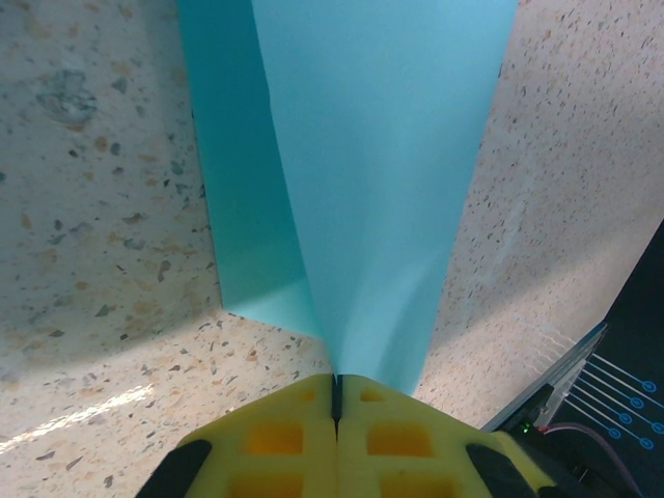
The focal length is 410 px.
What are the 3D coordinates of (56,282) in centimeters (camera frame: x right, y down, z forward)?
(-5.0, 0.6, 7.3)

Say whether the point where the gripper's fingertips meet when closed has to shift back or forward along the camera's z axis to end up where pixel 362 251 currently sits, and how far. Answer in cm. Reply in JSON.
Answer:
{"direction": "forward", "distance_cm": 3.1}

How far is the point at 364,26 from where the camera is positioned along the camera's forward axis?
0.09 meters

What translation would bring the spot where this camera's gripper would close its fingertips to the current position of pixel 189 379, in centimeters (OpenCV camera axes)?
(-3.9, 0.0, 1.2)

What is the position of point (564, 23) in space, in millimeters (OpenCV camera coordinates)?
(84, -81, 144)

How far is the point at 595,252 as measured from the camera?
348 mm

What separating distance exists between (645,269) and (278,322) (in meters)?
0.69

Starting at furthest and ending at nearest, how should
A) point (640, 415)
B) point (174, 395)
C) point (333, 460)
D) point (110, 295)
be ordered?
point (640, 415)
point (174, 395)
point (110, 295)
point (333, 460)

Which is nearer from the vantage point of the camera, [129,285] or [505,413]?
[129,285]

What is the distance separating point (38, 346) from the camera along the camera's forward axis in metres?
0.08

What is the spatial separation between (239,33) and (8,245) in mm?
53

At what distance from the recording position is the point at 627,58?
19.6 centimetres

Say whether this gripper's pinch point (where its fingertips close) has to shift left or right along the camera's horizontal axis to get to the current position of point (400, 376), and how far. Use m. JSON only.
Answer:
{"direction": "right", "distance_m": 0.030}

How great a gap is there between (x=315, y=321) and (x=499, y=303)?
159 mm

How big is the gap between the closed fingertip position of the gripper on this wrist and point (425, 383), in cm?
14.4

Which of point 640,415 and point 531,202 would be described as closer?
point 531,202

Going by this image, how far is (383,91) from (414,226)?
50 mm

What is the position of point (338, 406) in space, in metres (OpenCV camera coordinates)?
(0.001, 0.029, 0.074)

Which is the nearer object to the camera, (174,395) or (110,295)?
(110,295)

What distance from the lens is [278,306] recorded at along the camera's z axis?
0.369 ft

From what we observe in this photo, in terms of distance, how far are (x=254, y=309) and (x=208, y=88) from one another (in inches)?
2.24

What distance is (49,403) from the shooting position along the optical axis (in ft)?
0.27

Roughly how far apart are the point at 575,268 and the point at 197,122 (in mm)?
338

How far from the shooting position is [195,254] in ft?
0.29

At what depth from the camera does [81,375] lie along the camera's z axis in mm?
84

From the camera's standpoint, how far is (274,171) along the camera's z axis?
0.09m

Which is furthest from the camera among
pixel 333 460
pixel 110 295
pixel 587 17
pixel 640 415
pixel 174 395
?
pixel 640 415
